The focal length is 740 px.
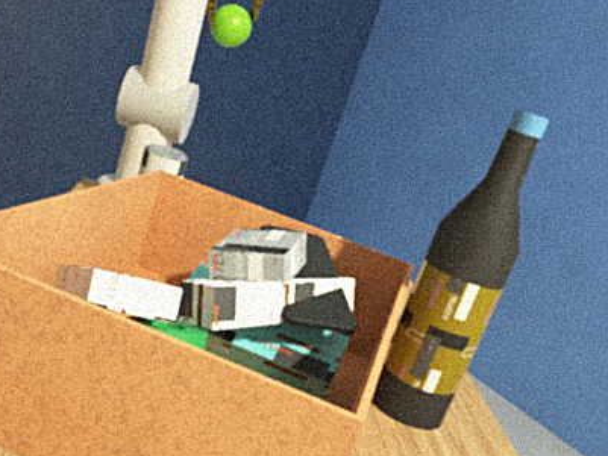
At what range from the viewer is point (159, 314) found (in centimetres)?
55.3

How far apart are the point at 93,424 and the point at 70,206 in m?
0.246

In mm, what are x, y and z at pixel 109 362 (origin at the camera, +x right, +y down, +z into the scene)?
(-118, 81, 438)

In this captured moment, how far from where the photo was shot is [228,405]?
427mm

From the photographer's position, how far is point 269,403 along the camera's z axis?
0.421 meters

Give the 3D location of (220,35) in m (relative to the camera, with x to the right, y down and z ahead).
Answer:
(-0.164, -0.373, 1.468)

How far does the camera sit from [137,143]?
102.4 centimetres

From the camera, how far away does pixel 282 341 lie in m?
0.669

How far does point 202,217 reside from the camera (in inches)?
32.71

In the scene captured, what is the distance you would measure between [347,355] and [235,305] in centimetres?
25.3

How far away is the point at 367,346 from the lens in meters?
0.817

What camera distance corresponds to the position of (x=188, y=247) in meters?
0.841

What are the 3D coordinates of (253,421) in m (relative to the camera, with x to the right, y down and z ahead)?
(-0.029, 0.113, 0.425)

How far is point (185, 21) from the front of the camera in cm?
96.7

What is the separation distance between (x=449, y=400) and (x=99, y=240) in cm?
37.3
